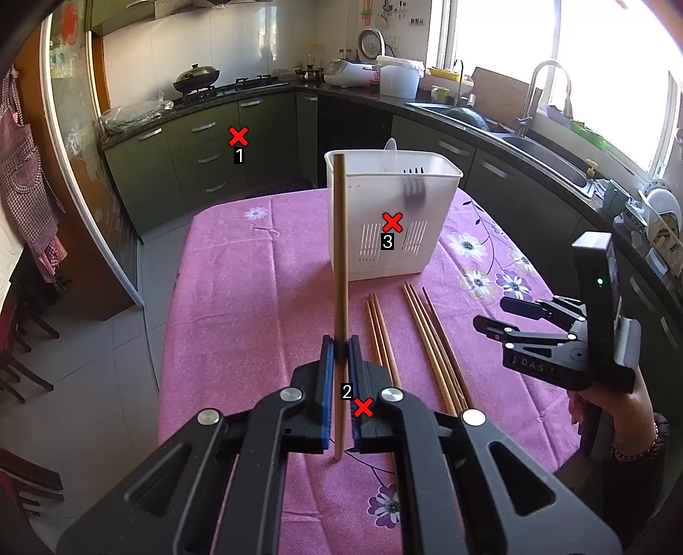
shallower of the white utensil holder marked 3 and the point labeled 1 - the white utensil holder marked 3
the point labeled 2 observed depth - 7.7cm
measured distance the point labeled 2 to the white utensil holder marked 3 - 23.4cm
